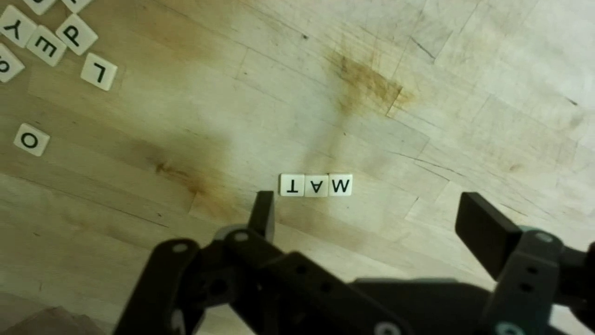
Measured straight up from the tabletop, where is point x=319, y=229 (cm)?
0.0
